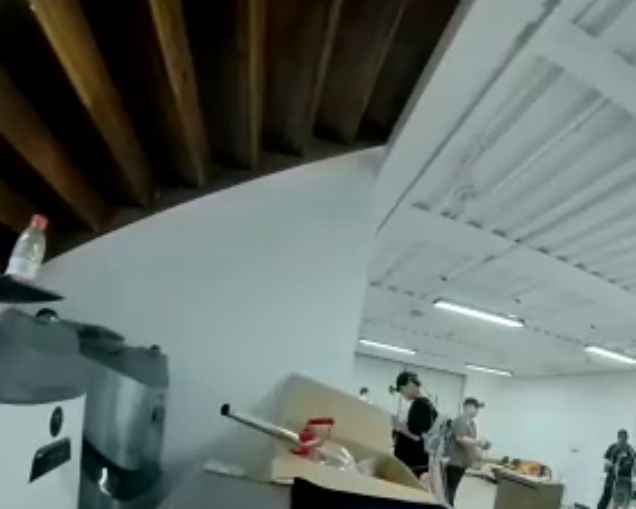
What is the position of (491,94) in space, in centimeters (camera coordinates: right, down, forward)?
(76.0, -74.5, 147.1)

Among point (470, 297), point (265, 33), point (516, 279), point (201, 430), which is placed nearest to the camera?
point (265, 33)

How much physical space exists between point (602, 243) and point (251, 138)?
2670 mm

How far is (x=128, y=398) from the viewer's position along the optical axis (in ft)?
3.058

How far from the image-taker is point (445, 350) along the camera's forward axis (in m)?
4.800

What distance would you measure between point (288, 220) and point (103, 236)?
3.028 ft

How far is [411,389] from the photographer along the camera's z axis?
8.608 feet

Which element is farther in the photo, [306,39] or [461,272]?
[461,272]

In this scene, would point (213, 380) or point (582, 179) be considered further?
point (582, 179)

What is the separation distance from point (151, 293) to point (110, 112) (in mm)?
805

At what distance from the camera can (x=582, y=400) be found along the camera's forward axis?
455.0 cm

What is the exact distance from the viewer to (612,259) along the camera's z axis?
97.73 inches

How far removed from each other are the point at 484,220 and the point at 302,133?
5.385 feet

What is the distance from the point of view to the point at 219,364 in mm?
1503

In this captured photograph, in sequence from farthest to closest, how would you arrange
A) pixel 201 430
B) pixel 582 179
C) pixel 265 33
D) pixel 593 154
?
pixel 582 179 → pixel 593 154 → pixel 201 430 → pixel 265 33

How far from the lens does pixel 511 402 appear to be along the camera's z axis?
501.2cm

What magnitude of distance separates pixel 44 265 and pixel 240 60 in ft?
4.281

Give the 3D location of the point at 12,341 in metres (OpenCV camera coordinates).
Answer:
(-0.436, 0.097, 0.382)

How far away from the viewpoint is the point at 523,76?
4.767ft

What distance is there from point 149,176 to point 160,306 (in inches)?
24.09

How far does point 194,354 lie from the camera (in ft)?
4.890

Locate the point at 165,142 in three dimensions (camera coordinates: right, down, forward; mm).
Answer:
(-625, -488, 1399)

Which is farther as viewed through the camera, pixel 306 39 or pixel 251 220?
pixel 251 220
